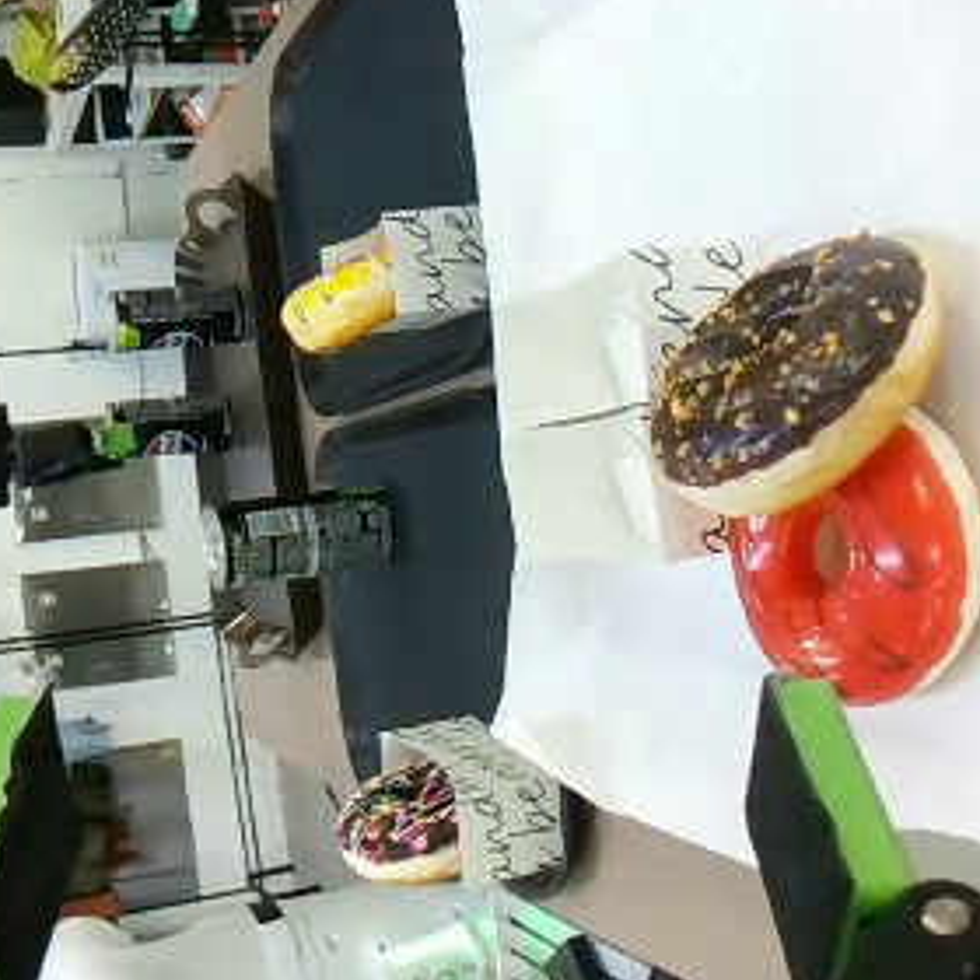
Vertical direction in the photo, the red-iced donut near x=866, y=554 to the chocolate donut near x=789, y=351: up.
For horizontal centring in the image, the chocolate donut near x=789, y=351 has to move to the left.
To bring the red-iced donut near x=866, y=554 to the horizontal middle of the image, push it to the left.
